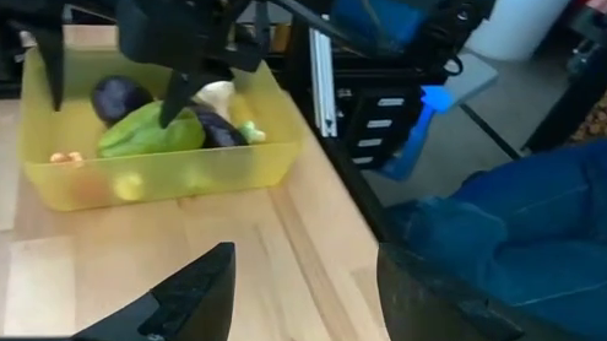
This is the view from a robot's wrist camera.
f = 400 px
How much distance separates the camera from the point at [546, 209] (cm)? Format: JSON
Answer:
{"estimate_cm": 59.7}
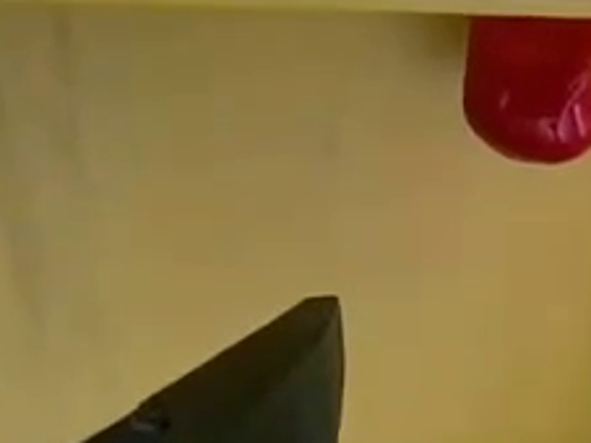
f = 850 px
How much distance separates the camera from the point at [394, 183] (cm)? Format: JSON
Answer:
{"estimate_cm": 18.1}
